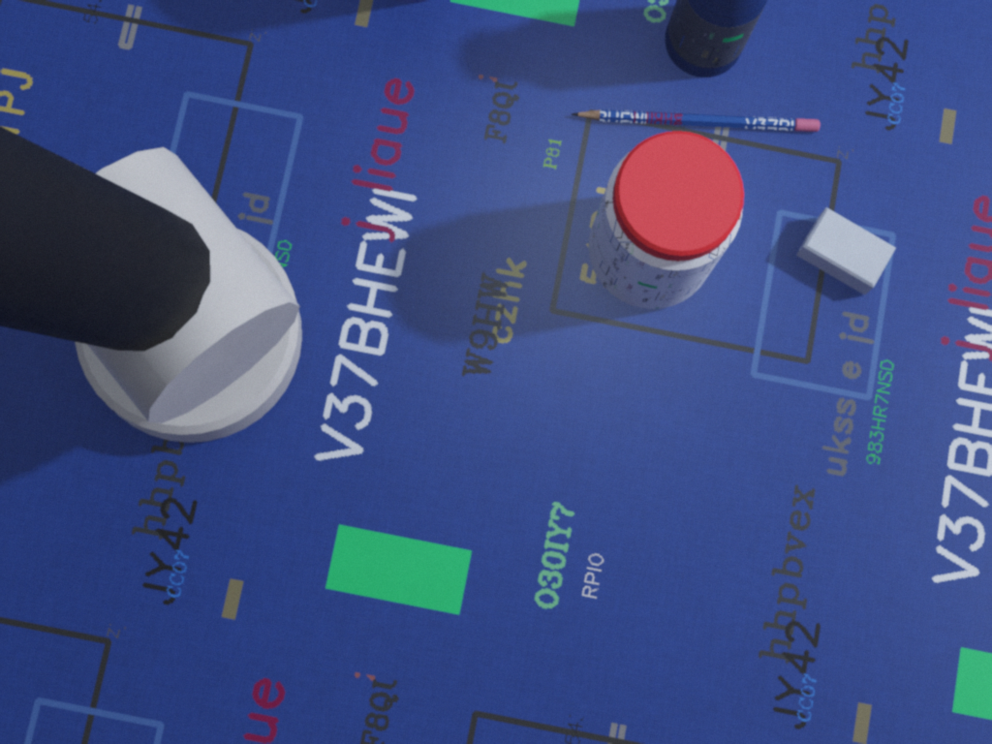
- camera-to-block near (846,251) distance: 92.0 centimeters
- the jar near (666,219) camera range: 82.4 centimeters
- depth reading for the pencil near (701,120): 94.6 centimeters
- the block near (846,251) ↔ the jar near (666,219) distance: 14.8 centimeters
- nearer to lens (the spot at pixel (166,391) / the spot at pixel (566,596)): the spot at pixel (166,391)
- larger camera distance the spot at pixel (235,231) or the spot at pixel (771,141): the spot at pixel (771,141)
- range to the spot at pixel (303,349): 91.5 centimeters
